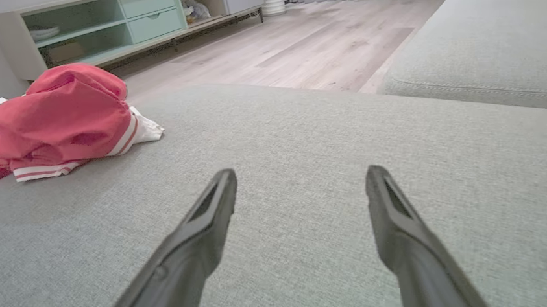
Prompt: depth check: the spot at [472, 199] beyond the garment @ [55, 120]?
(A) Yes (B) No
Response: B

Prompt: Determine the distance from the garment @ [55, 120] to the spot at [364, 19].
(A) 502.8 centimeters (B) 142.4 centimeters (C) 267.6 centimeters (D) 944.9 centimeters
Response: C

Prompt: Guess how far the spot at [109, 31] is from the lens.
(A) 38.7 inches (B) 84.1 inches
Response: B

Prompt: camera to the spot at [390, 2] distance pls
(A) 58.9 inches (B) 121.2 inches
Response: B

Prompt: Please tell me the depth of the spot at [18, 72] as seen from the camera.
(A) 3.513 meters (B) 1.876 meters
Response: B

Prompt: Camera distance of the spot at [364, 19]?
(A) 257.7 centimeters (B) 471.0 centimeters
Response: A

